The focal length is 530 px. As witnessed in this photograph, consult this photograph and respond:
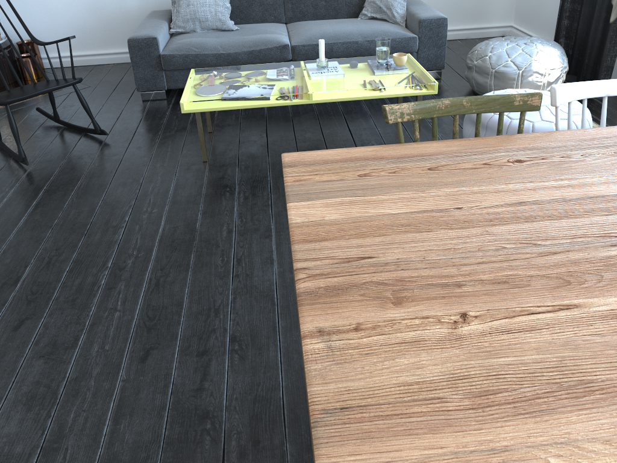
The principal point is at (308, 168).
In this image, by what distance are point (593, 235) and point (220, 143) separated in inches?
98.0

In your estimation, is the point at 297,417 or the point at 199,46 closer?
the point at 297,417

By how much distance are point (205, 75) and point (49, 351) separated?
35.2ft

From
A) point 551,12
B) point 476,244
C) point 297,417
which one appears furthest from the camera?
point 551,12

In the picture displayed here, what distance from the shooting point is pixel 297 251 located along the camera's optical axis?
1087 mm

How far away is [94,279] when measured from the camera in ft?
7.09

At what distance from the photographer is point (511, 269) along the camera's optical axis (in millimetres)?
1004

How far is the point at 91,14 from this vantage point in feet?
15.7

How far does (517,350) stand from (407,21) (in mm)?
3777

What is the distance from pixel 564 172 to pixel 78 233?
2.08 meters

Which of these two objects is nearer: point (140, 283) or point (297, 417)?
point (297, 417)

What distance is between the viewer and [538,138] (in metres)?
1.49

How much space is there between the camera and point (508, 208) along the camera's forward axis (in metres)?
1.19

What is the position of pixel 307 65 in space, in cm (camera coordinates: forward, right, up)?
(1242, -2, 240)

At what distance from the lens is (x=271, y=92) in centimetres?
1176

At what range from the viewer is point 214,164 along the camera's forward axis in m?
3.03

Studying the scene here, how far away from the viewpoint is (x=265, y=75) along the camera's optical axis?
1221cm

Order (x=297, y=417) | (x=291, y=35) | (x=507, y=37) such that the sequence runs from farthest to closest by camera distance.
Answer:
(x=291, y=35), (x=507, y=37), (x=297, y=417)

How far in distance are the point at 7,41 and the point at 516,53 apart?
13.6ft

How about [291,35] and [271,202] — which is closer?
[271,202]

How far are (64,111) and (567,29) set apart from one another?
12.5 feet

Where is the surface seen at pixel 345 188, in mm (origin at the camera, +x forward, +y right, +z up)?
(1300, 91, -49)

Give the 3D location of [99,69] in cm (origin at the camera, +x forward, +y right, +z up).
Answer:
(487, -192, 91)
